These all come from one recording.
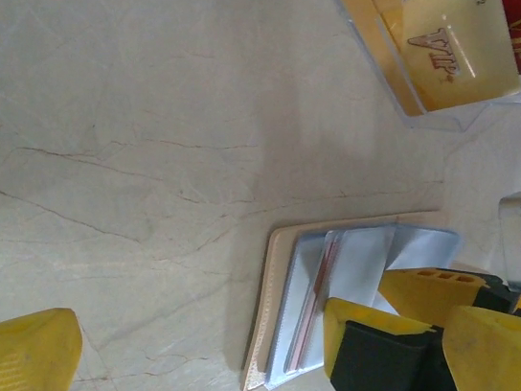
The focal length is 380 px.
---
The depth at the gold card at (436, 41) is 6.5 inches.
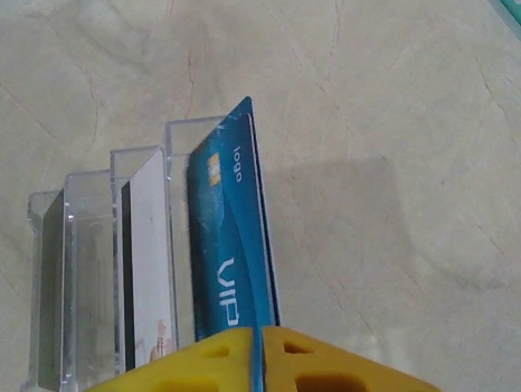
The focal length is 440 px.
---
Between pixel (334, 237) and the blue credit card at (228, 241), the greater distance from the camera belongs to pixel (334, 237).
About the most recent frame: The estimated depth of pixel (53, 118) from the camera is 10.0 inches.
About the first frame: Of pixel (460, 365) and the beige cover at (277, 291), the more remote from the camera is the beige cover at (277, 291).
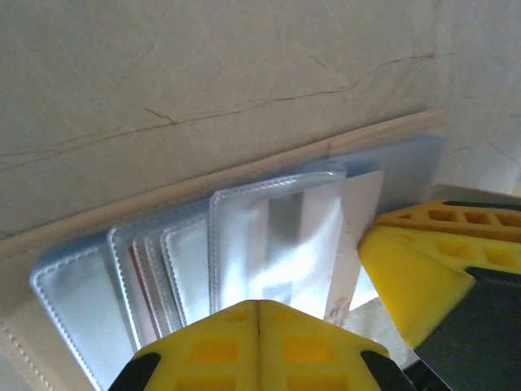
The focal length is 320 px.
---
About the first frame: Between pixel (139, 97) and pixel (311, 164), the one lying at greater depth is pixel (311, 164).
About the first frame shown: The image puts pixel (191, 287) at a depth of 6.9 inches.
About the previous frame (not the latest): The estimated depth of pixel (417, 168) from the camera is 10.5 inches.
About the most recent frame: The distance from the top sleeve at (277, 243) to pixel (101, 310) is 2.3 inches.
